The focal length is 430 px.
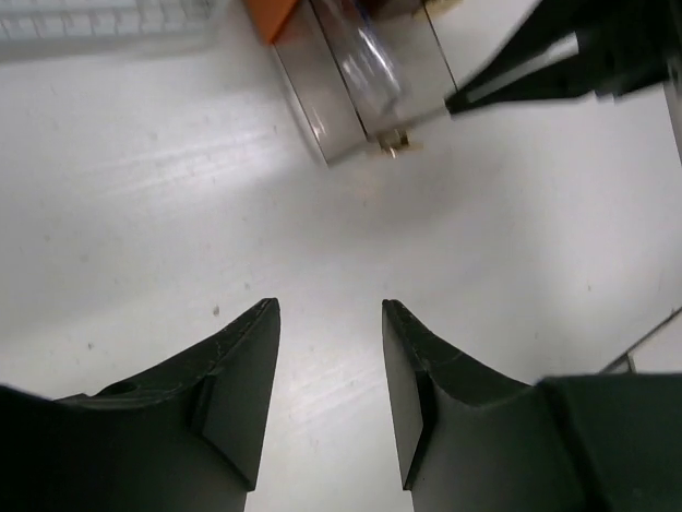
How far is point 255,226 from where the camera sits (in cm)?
28.2

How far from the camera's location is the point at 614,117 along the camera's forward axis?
0.458 metres

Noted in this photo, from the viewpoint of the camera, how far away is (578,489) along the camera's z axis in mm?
30

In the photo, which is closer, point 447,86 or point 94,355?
point 94,355

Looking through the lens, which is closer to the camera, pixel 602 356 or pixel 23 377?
pixel 23 377

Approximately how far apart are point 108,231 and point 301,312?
128 mm

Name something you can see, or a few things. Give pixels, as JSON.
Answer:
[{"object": "drawer", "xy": [363, 70]}]

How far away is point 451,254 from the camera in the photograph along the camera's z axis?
0.351 m

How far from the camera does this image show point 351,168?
1.032 feet

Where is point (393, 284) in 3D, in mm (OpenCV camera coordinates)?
(40, 22, 326)

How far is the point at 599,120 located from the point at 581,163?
59 millimetres

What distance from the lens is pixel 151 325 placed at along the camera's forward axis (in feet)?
0.824

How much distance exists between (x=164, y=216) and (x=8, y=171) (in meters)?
0.079

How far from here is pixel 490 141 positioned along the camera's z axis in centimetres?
37.6

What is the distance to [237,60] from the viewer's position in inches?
11.08

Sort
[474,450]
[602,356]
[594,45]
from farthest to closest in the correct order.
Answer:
[602,356] → [594,45] → [474,450]

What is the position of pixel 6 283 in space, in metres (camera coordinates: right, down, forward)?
(-0.175, 0.014, 0.222)

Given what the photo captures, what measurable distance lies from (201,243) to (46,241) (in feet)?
0.266
